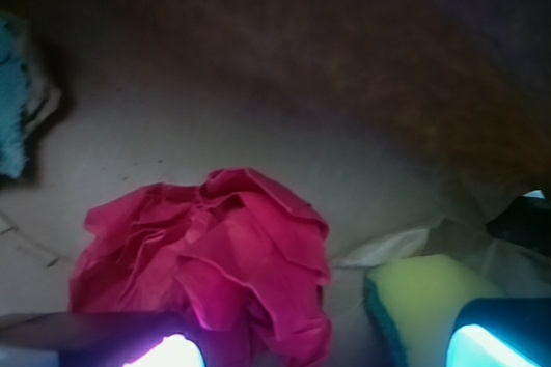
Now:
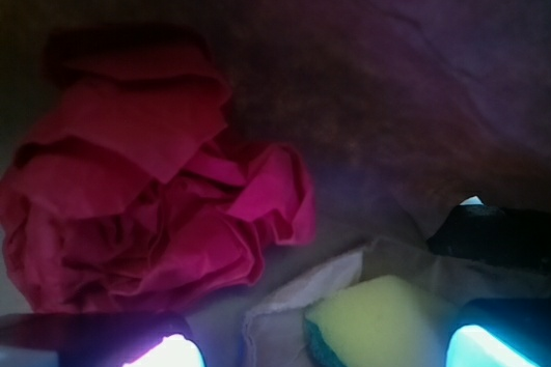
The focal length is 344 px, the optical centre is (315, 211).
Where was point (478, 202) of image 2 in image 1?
[540, 196]
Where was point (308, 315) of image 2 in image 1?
[369, 275]
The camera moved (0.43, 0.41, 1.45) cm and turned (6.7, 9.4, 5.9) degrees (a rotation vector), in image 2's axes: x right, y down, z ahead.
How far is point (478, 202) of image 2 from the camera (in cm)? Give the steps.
Match in image 1: (540, 196)
Lens distortion: too large to triangulate
Depth by eye ≈ 10.0 cm
